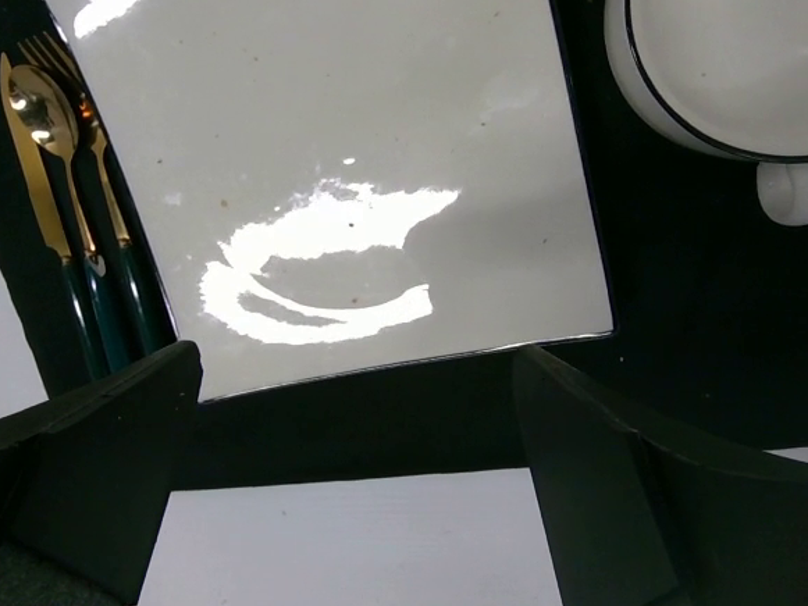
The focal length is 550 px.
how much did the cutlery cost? i can't tell what it cost from a photo.
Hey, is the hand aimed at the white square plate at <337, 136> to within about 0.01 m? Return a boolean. False
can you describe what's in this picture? a shiny white square plate with a dark rim sits on a dark mat, with gold cutlery with dark green handles on the left, part of a white cup at the top right, and two dark gripper fingers at the bottom.
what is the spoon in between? the spoon is between the knife and the fork.
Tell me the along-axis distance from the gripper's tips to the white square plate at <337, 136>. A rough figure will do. 0.13 m
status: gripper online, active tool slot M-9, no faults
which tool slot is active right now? slot M-9
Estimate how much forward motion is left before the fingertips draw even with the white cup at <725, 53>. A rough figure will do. 0.11 m
